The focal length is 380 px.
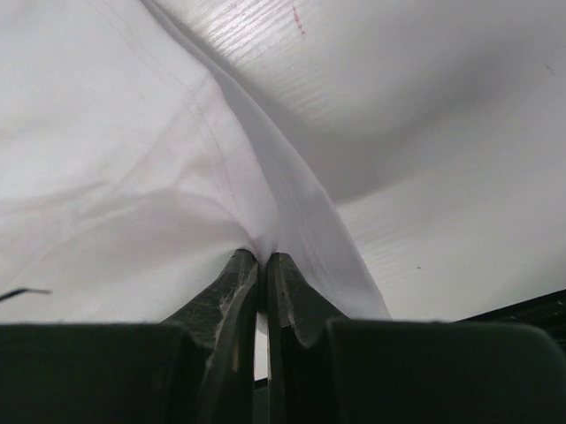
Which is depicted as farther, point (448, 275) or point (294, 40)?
point (448, 275)

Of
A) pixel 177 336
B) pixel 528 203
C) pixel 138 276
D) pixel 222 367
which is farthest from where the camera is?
pixel 138 276

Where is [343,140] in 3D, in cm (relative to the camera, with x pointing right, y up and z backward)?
(3.4, 4.0, -21.5)

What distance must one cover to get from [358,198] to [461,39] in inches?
3.80

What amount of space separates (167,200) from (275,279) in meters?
0.141

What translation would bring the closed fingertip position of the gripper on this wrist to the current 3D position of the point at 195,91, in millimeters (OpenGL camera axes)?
(-40, 83, -55)

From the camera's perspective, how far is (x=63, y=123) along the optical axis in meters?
0.222

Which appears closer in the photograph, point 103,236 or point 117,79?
point 117,79

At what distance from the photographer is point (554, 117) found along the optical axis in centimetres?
19.9

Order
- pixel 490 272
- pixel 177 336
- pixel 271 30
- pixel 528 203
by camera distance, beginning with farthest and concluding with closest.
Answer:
pixel 490 272 → pixel 528 203 → pixel 271 30 → pixel 177 336

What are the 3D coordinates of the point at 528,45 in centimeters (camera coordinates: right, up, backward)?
(11.8, 8.0, -18.6)

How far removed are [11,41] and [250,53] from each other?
134mm

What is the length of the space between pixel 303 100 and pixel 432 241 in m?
0.116

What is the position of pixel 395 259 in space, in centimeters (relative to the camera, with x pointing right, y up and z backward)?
(7.1, -3.0, -24.4)

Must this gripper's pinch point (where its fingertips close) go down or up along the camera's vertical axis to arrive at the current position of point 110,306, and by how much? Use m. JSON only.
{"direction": "down", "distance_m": 0.054}

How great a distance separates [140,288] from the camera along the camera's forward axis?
27.4 centimetres

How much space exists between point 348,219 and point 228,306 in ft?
0.520

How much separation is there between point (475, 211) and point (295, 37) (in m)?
0.141

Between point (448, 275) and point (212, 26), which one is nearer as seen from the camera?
point (212, 26)

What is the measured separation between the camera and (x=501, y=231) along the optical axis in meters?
0.229

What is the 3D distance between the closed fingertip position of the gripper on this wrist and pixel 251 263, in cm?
2.4

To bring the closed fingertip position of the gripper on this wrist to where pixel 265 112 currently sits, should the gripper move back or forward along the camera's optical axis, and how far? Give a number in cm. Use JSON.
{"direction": "forward", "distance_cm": 6.3}

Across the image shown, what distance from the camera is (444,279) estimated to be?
247 mm

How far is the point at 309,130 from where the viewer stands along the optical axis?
214mm

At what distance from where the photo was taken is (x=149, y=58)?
20.1cm

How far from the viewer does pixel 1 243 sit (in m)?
0.265

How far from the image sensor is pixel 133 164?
0.227 metres
